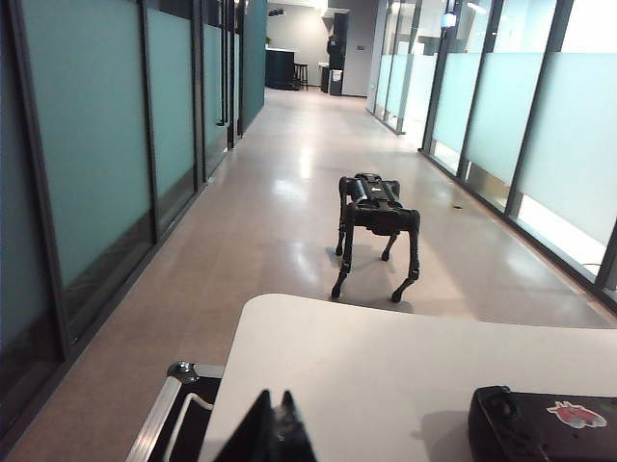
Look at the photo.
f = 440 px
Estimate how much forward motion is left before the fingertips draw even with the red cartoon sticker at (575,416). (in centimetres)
Approx. 21.4 centimetres

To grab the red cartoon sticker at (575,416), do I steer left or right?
Right

